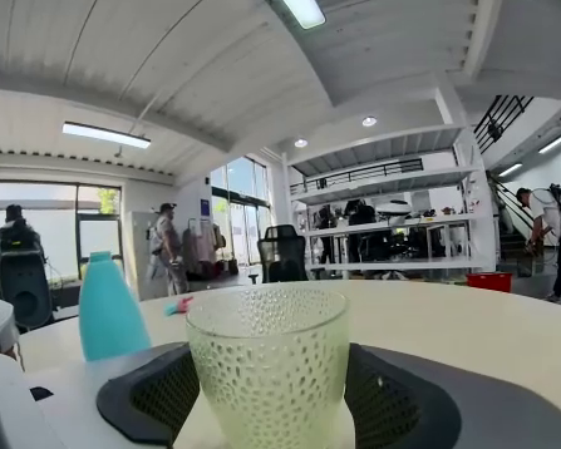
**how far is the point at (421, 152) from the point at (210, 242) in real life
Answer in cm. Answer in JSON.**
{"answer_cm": 454.9}

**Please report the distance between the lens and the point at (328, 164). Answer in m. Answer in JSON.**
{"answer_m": 2.266}

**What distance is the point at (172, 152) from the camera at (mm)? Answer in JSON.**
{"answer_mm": 3257}

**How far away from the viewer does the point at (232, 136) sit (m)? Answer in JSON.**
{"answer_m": 3.079}

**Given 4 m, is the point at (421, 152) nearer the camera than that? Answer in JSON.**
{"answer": true}

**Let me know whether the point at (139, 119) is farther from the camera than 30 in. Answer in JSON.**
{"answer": true}

